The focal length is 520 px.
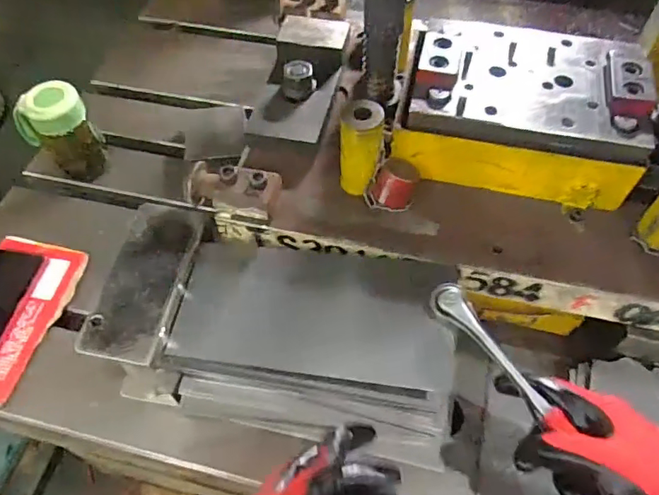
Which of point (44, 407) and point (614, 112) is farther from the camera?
point (44, 407)

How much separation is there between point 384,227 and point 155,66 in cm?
56.4

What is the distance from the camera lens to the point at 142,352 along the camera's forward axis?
46.3 centimetres

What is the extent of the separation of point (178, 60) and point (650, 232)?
75.6cm

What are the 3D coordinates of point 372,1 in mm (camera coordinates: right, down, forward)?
(40, -230, 490)

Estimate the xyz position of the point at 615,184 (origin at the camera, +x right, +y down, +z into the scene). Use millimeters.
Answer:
(276, -60, 505)

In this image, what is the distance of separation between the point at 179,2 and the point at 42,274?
62.6cm

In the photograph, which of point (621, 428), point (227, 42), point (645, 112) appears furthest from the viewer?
point (227, 42)

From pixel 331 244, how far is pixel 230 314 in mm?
126

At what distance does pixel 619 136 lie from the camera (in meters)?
0.476

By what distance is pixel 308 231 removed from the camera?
545 millimetres

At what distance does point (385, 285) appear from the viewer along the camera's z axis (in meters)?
0.534

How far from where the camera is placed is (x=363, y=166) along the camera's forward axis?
1.676ft

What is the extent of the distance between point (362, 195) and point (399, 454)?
0.262 metres

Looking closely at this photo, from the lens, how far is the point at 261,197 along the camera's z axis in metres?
0.507

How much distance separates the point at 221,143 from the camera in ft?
2.440

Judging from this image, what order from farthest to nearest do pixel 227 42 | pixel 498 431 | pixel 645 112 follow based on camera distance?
pixel 227 42 → pixel 498 431 → pixel 645 112

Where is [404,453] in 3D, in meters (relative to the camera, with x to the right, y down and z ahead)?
(0.074, 0.205, 0.519)

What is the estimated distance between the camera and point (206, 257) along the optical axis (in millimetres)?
533

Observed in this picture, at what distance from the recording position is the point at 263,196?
509mm

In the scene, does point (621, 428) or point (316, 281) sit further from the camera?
point (316, 281)

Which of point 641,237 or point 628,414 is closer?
point 628,414

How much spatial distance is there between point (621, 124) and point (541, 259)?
14.3cm
